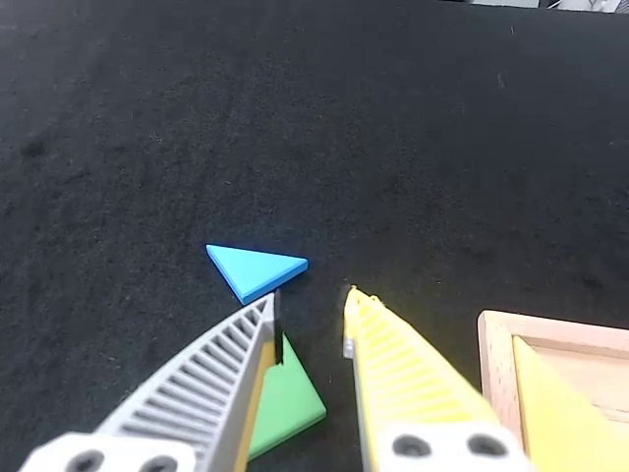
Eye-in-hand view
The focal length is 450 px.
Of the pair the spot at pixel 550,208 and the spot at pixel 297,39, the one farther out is the spot at pixel 297,39.
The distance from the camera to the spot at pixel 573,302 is 17.4 centimetres.
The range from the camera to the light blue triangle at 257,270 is 17.1 centimetres.
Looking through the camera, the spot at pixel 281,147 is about 22.3 centimetres away.
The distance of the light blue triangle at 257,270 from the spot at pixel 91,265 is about 6.8 centimetres.
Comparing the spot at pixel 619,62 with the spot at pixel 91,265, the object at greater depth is the spot at pixel 619,62.
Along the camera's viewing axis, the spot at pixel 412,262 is 18.3 centimetres out.
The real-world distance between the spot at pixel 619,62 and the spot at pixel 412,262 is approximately 20.6 centimetres.
